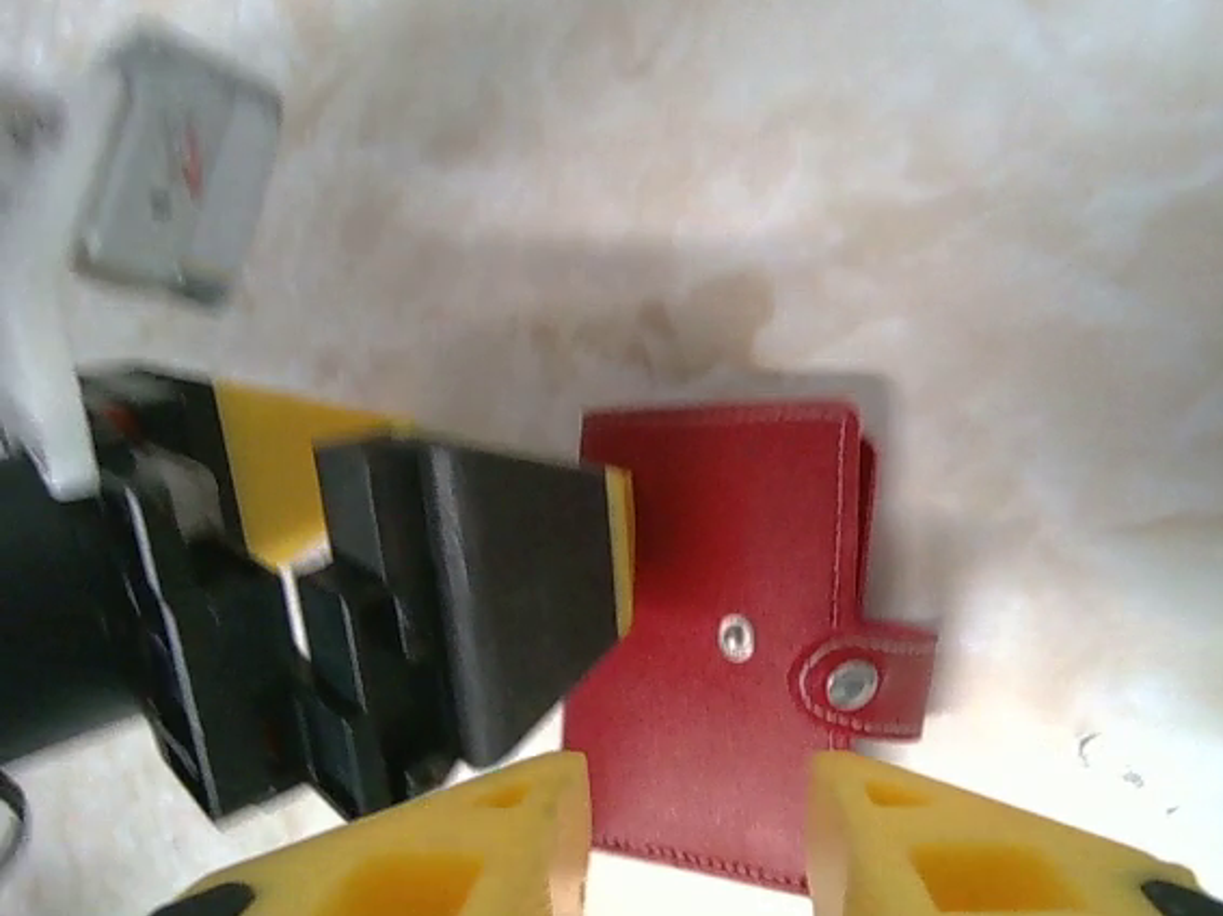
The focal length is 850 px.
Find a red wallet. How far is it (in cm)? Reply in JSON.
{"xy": [750, 666], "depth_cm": 18.2}
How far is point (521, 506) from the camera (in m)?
0.146
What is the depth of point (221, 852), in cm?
30.5
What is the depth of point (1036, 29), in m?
0.177
